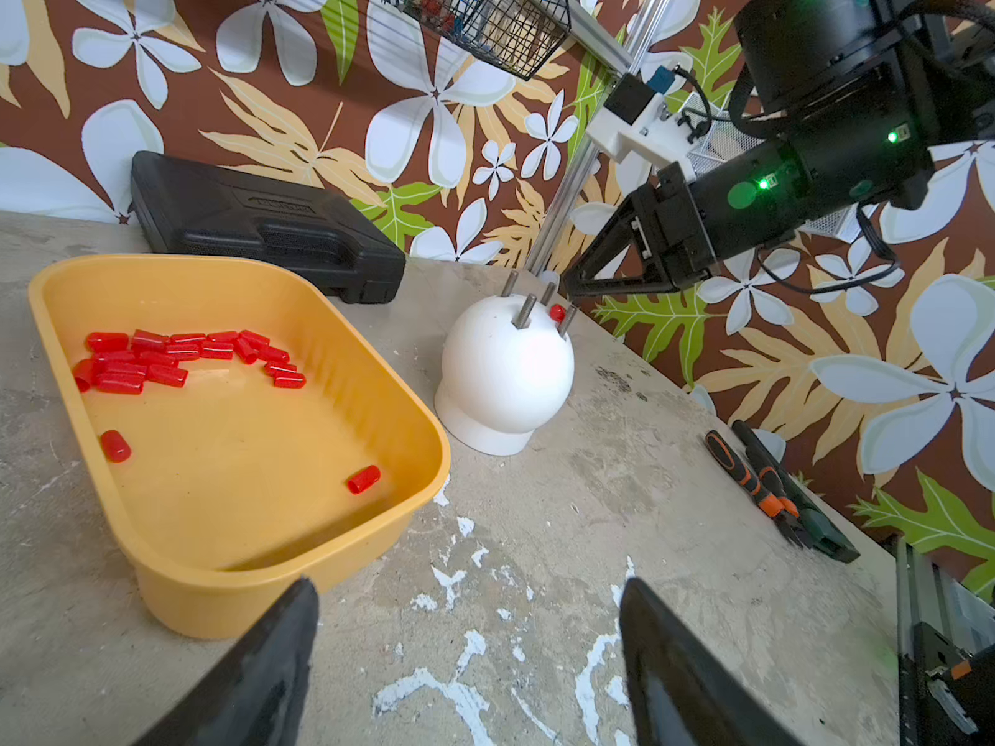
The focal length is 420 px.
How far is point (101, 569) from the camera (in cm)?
19.4
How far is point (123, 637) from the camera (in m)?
0.179
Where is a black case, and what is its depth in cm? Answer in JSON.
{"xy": [214, 211], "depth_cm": 37.8}
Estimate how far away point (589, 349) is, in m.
0.668
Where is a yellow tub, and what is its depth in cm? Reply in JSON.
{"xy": [235, 511], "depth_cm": 23.7}
